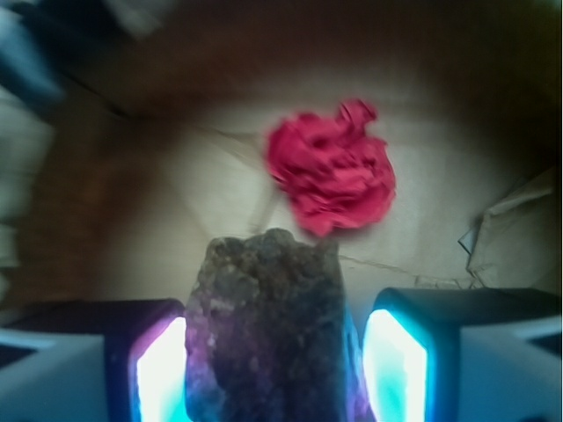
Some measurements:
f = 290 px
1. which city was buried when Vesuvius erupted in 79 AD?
Pompeii was buried, along with nearby towns such as Herculaneum.
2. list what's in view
red crumpled wad, dark grey lumpy object, gripper fingers, creased beige surface
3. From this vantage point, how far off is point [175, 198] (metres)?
0.163 meters
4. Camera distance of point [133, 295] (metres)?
0.160 meters
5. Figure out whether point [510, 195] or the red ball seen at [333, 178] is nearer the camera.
The red ball seen at [333, 178]
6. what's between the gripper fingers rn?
a dark grey, lumpy object
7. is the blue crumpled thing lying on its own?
it's red, not blue, and yes
